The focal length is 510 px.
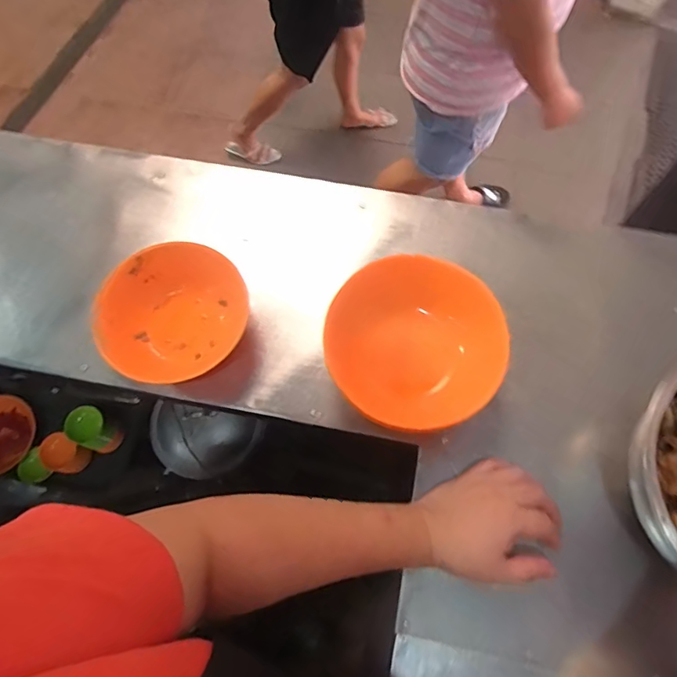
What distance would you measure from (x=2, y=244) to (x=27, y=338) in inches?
5.20

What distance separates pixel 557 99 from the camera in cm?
119.7

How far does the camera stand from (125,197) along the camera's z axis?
64.1cm

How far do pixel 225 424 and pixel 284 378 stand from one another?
43.2cm

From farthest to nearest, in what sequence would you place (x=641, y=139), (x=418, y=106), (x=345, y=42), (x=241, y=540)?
(x=641, y=139) → (x=345, y=42) → (x=418, y=106) → (x=241, y=540)

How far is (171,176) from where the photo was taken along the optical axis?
646 millimetres

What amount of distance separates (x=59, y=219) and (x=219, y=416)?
1.413 feet

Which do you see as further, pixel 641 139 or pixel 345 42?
pixel 641 139

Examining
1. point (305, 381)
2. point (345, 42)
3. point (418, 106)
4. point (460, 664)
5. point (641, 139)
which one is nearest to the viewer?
point (460, 664)

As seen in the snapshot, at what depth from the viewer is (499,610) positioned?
46.4 centimetres

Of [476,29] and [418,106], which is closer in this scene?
[476,29]

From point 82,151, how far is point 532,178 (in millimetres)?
2164

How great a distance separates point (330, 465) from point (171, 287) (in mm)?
772

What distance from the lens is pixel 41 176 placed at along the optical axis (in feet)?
2.161

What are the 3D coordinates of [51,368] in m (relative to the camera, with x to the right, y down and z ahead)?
(-0.314, 0.033, 0.552)

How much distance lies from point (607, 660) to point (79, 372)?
61.1 centimetres

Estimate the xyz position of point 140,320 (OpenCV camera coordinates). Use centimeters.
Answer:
(-21.6, -1.9, 55.1)

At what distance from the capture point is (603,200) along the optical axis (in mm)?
2396

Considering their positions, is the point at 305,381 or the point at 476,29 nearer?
the point at 305,381

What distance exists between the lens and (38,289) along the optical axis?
60.2 cm

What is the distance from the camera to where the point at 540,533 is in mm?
443

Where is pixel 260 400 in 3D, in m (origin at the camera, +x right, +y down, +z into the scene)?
(-0.082, 0.066, 0.535)

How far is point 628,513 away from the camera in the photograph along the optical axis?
18.78 inches
